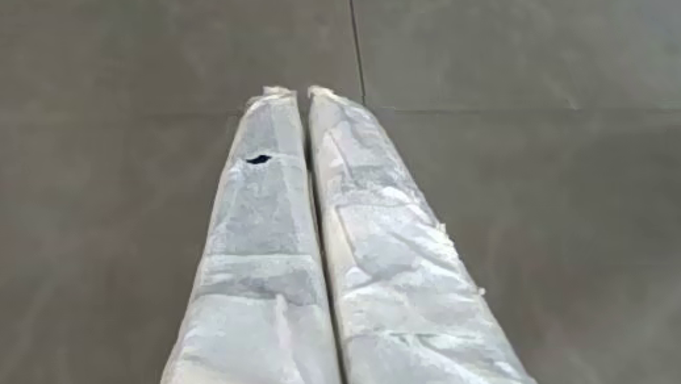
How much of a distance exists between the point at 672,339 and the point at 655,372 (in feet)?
0.165

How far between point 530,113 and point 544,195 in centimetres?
14.7

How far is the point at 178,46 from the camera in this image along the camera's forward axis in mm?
1243

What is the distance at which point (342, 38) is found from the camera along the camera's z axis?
1280 mm

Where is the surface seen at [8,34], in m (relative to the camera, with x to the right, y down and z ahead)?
(-0.506, -0.238, 1.237)

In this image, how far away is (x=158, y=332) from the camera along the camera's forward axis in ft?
3.019

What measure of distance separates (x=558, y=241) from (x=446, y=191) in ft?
0.470

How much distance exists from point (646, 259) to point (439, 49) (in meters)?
0.423

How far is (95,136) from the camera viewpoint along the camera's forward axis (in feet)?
3.654

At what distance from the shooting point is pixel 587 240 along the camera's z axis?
1.063 m

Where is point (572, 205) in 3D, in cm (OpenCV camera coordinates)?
(27.8, 1.6, 109.6)

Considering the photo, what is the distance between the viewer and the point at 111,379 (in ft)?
2.902

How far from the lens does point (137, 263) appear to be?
0.984m

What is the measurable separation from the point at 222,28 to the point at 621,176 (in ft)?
1.954

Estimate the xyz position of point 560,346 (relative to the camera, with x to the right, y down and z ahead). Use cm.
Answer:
(23.0, 16.6, 96.4)

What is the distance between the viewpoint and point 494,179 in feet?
3.663

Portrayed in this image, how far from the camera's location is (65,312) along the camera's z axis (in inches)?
36.69
